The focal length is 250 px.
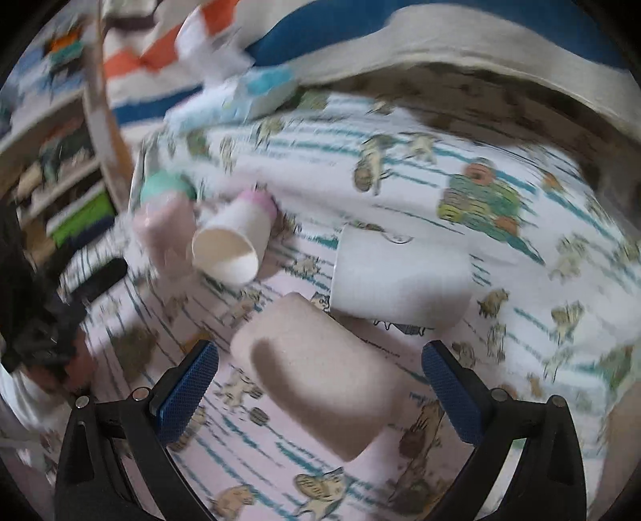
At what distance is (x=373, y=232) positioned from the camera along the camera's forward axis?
19.9 cm

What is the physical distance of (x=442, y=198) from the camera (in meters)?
0.18

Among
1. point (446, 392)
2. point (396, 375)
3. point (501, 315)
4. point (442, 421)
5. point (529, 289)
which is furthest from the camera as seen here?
point (501, 315)

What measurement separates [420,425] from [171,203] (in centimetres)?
33.5

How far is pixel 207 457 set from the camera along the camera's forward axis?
136mm

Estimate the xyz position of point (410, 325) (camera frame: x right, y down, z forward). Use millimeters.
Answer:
(79, 48, 203)

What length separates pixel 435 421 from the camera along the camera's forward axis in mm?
151

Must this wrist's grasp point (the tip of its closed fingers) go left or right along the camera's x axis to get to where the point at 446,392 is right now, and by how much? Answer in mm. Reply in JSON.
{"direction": "right", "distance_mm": 49}

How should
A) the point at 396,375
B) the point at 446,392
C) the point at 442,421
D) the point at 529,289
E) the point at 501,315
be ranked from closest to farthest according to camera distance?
the point at 446,392 < the point at 396,375 < the point at 442,421 < the point at 529,289 < the point at 501,315

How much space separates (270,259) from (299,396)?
0.20 m

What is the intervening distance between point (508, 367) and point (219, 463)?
11.28 inches

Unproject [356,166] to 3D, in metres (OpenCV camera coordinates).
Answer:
(0.032, -0.093, 0.206)

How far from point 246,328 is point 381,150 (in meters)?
0.18

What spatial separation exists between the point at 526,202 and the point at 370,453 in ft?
0.73

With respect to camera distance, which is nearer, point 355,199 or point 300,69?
point 355,199

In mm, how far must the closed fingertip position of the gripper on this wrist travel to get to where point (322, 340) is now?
12

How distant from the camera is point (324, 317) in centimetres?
15.7

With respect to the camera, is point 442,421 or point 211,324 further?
point 211,324

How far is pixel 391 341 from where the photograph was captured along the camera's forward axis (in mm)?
210

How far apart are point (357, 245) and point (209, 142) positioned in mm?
283

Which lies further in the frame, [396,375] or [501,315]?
[501,315]

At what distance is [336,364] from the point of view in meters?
0.13

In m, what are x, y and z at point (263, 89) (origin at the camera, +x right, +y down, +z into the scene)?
(-0.072, -0.228, 0.242)

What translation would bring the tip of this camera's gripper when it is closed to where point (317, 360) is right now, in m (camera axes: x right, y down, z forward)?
(-0.003, 0.014, 0.002)

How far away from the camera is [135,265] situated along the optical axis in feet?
1.02

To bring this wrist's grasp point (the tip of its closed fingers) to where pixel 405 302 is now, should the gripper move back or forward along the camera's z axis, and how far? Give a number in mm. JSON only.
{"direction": "forward", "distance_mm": 50}

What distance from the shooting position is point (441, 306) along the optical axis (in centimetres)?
17.4
